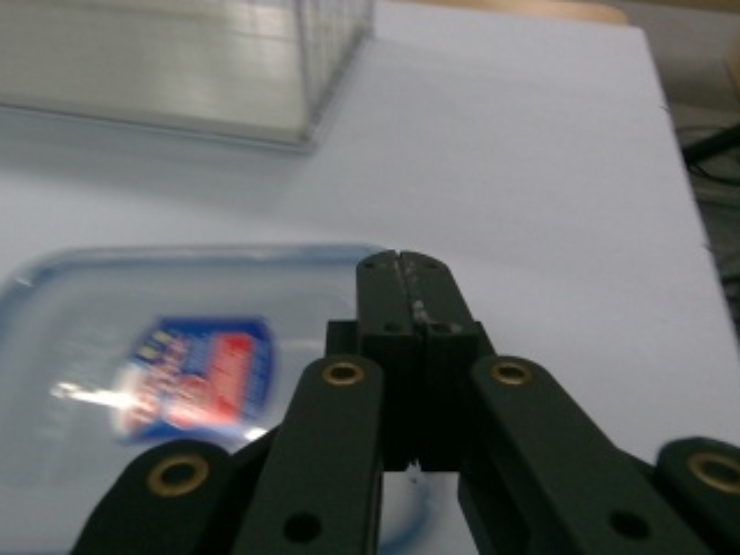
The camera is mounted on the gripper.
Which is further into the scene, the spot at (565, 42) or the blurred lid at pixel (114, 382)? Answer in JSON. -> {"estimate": "spot at (565, 42)"}
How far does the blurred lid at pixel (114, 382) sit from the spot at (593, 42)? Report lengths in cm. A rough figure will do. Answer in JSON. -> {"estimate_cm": 37}
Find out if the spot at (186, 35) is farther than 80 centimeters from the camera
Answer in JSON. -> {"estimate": false}
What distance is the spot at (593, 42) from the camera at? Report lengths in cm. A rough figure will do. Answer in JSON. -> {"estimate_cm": 36}
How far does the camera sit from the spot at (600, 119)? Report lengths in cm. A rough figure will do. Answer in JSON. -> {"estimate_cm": 29}
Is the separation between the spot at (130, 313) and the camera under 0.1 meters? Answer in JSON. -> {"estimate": false}
